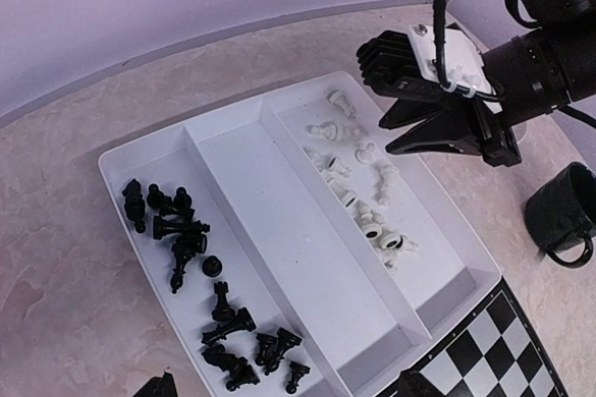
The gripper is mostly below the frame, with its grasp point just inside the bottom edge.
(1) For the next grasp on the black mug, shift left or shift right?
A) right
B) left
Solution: A) right
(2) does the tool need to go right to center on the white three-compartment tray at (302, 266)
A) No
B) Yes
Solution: B) Yes
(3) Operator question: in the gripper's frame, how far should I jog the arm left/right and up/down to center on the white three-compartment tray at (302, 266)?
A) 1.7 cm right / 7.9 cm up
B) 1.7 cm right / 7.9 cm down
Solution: B) 1.7 cm right / 7.9 cm down
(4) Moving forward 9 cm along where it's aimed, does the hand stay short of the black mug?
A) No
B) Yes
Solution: B) Yes
